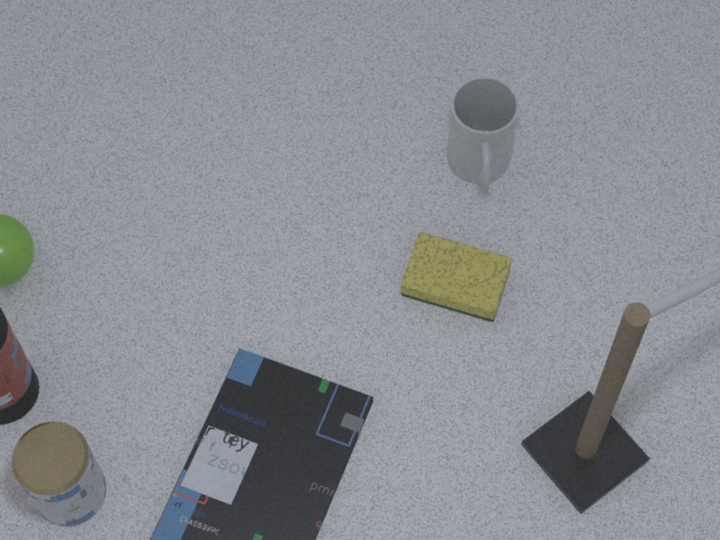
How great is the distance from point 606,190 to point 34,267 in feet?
2.094

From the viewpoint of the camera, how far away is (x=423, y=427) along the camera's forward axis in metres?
1.539

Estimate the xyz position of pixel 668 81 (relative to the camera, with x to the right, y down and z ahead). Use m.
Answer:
(0.358, -0.219, 1.725)

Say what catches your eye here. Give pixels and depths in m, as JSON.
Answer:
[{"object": "sponge", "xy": [455, 276], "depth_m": 1.584}, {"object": "mug", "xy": [481, 113], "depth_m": 1.664}]

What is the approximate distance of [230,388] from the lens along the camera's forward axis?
5.077 feet

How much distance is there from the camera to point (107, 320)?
1596 mm

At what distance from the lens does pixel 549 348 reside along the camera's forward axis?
157.7 cm

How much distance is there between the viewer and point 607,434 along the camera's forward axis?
4.980 ft

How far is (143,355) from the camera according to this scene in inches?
62.09

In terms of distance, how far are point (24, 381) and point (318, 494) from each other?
31.8cm

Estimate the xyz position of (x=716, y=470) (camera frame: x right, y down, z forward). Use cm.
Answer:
(36.4, 20.4, 151.5)

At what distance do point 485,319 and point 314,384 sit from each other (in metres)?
0.198

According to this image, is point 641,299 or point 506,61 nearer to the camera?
point 641,299

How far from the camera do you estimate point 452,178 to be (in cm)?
167.0

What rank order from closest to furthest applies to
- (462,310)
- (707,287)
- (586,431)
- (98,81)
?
(707,287), (586,431), (462,310), (98,81)

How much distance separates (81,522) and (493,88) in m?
0.631

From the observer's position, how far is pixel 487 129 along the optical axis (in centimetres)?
169.0

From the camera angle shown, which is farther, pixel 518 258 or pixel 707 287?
pixel 518 258
